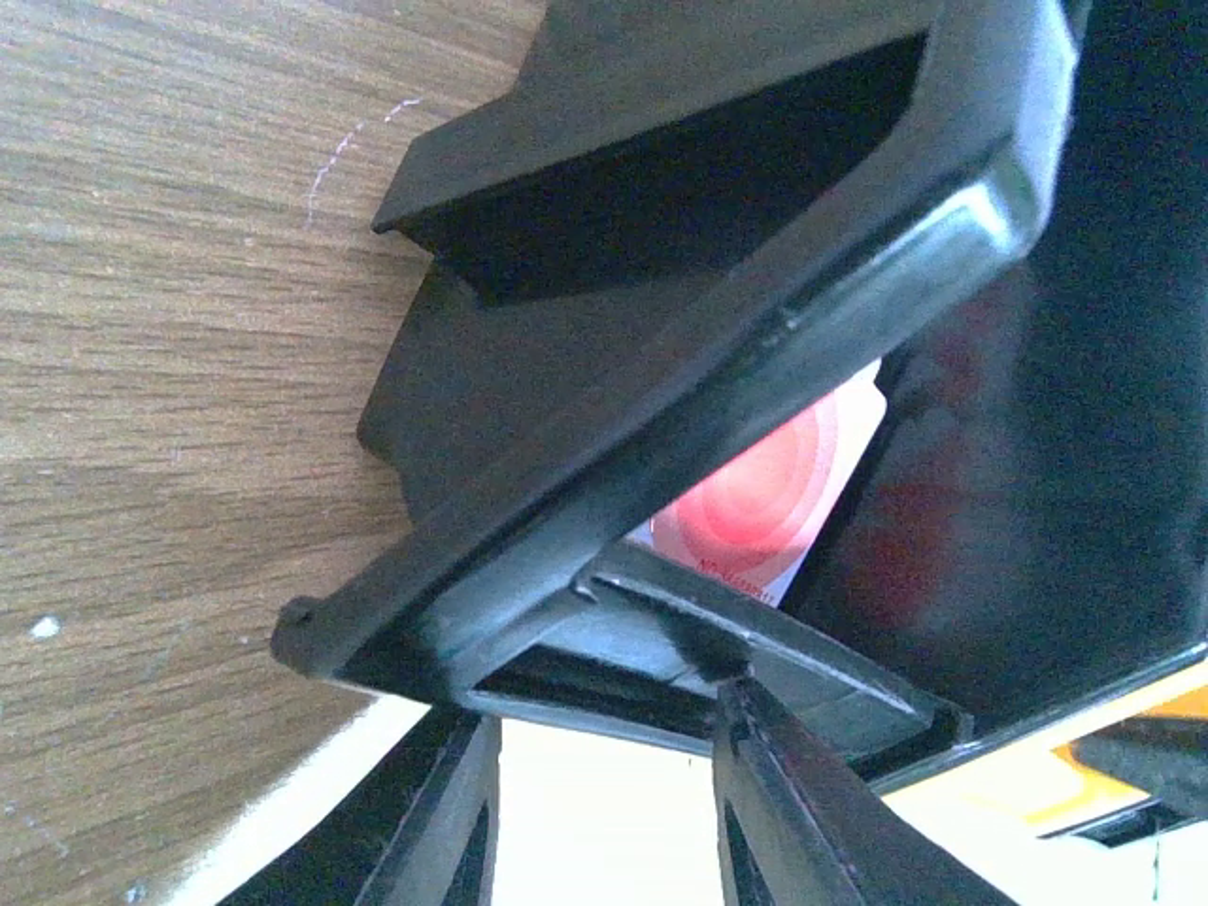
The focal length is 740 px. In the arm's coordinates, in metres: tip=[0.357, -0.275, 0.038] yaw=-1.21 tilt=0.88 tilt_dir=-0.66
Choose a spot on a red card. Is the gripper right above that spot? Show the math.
Red card: at (767, 501)
Where the gripper would land: (607, 726)
Error right in the image: about 0.052 m
Error up in the image: about 0.025 m
Image right, in the arm's axes = (cos(yaw), sin(yaw)) = (cos(-1.21), sin(-1.21)) = (0.353, -0.936)
Image up, in the arm's axes = (-sin(yaw), cos(yaw)) = (0.936, 0.353)
Move = error right * image right + error up * image up = 0.052 * (0.353, -0.936) + 0.025 * (0.936, 0.353) = (0.042, -0.040) m
Target = tip + move = (0.357, -0.275) + (0.042, -0.040) = (0.399, -0.315) m
Distance to move = sqrt(0.042^2 + (-0.040)^2) = 0.058 m
Lined up (within 0.02 m)? 0.058 >= 0.02, so no
